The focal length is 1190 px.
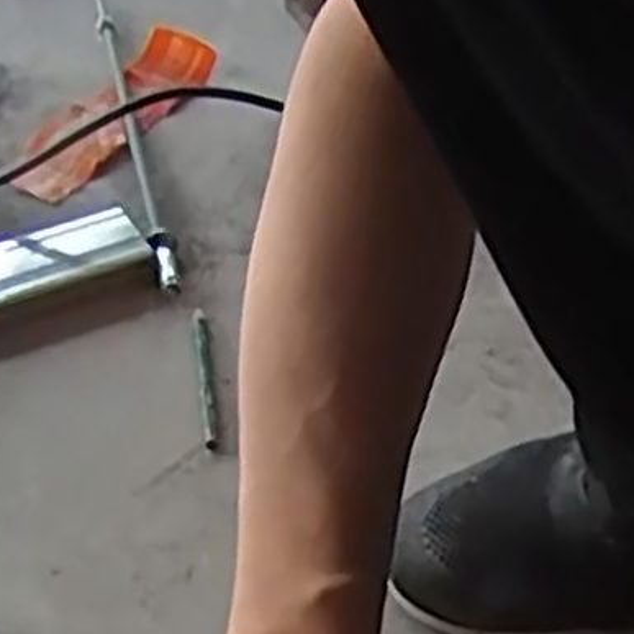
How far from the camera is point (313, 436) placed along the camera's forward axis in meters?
0.411

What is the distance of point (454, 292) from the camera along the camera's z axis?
0.452m

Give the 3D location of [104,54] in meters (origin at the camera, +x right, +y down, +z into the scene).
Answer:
(-0.149, -0.182, 0.850)

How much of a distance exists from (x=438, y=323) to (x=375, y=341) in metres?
0.034

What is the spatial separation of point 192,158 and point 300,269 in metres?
0.354

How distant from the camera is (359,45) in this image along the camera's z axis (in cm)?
43.3

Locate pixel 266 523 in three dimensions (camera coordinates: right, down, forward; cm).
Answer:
(-1.8, 7.2, 41.3)

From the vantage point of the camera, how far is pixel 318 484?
40.8 centimetres

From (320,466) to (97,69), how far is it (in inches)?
19.83

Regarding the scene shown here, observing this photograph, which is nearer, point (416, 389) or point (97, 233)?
point (416, 389)

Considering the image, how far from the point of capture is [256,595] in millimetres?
408

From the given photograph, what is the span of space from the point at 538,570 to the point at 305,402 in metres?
0.142

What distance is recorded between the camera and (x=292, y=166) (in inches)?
17.43

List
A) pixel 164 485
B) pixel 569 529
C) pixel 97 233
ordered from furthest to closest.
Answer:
pixel 97 233 → pixel 164 485 → pixel 569 529

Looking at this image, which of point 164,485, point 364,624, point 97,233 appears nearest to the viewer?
point 364,624

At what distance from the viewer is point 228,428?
589 millimetres

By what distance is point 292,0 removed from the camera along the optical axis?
80.0cm

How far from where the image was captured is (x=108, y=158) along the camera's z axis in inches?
29.68

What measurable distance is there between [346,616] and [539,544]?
127mm

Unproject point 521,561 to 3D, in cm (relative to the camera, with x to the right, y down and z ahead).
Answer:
(8.5, 10.2, 49.2)

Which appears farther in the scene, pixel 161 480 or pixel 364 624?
pixel 161 480

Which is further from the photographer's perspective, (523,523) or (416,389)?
(523,523)

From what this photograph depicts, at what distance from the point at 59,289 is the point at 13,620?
21.9 centimetres
